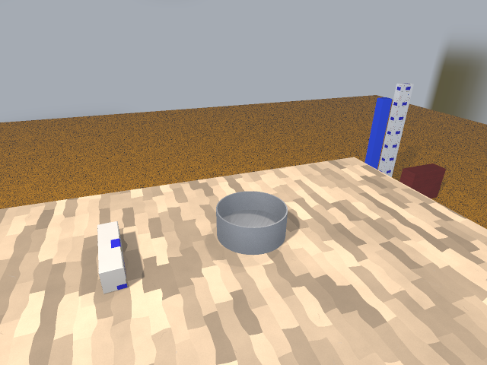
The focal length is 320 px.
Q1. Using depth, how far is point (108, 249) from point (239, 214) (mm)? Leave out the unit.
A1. 159

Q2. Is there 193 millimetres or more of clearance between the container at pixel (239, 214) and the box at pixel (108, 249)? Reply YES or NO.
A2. NO.

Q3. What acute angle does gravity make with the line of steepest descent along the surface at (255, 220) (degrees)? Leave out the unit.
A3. 90

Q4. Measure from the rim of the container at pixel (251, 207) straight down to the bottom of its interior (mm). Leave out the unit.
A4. 27

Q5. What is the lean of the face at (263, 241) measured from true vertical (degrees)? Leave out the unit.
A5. 0

